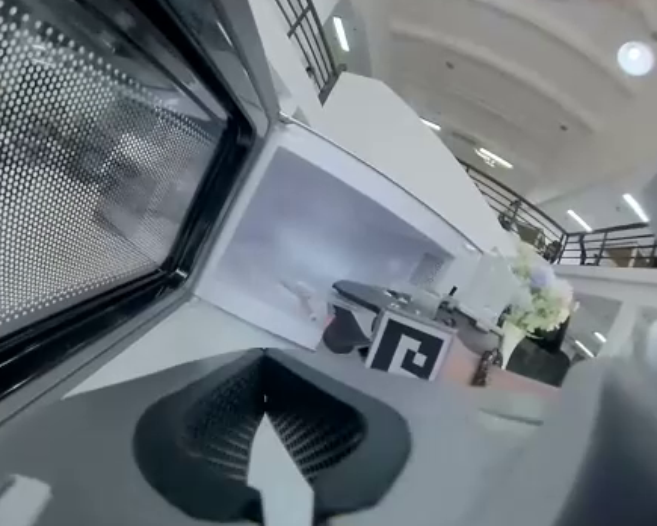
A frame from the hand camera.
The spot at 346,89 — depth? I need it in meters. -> 3.12
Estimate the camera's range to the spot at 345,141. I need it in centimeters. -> 305
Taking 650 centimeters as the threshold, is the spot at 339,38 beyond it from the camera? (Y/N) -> N
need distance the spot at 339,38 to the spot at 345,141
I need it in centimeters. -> 218
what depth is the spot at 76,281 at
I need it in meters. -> 0.08
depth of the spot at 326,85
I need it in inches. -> 132
